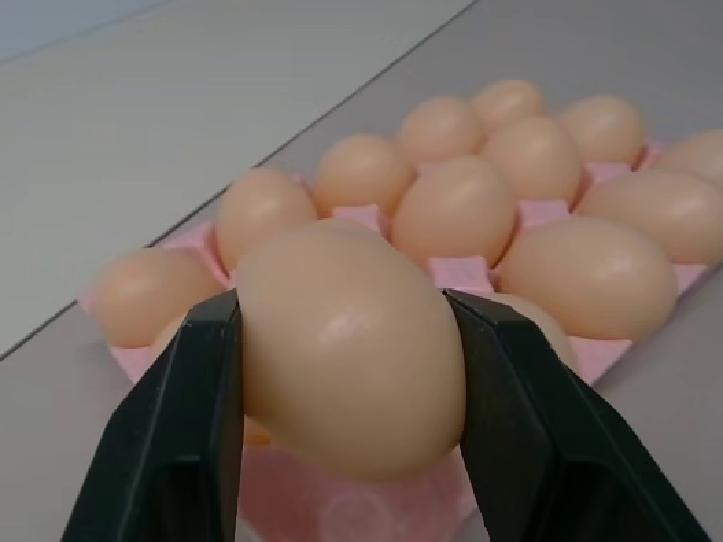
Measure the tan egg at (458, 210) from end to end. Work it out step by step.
Actual span: about 3.9 cm
Edges: (396, 212), (515, 210)
Span in pixels = sqrt((515 - 396)^2 + (212 - 210)^2) = 119 px
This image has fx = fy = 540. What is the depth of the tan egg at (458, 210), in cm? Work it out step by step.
Distance = focal length * actual span / span in pixels = 540 * 3.9 / 119 = 17.7 cm
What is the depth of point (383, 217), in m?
0.192
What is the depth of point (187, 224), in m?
0.267
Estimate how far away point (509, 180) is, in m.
0.191
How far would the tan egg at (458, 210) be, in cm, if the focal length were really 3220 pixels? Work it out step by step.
Distance = focal length * actual span / span in pixels = 3220 * 3.9 / 119 = 105.5 cm
